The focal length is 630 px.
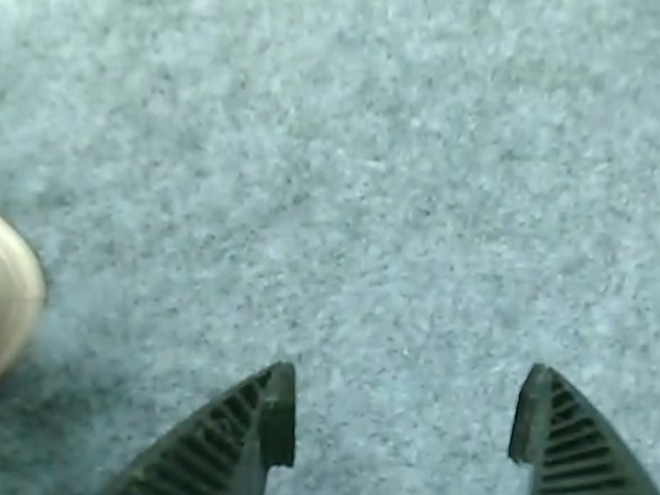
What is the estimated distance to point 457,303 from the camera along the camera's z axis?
0.14m

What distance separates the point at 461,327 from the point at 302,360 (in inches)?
1.46

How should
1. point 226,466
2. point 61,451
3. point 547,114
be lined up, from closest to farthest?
point 226,466 → point 61,451 → point 547,114

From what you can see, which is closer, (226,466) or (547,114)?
(226,466)

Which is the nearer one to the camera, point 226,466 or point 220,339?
point 226,466

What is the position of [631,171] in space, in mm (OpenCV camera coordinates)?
(73, -18, 154)

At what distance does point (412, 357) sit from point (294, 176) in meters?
0.05

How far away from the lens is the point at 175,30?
144mm

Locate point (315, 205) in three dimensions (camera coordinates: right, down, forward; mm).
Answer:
(-3, -9, 143)

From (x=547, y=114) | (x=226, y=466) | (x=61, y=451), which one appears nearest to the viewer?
(x=226, y=466)

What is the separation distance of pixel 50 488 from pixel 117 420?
0.02 metres

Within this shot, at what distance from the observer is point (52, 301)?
0.14m

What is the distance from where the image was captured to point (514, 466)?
0.14 meters

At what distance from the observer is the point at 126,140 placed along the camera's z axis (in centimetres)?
14.0

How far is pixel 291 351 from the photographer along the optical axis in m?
0.14

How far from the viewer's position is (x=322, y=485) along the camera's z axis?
137 mm

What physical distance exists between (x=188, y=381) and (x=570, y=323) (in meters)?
0.09

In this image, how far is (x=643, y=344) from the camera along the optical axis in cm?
15.0

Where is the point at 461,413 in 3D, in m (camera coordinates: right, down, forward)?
(0.030, 0.038, 0.142)

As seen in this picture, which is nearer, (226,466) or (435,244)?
(226,466)

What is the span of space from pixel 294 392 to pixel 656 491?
60 millimetres

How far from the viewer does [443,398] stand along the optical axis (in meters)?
0.14
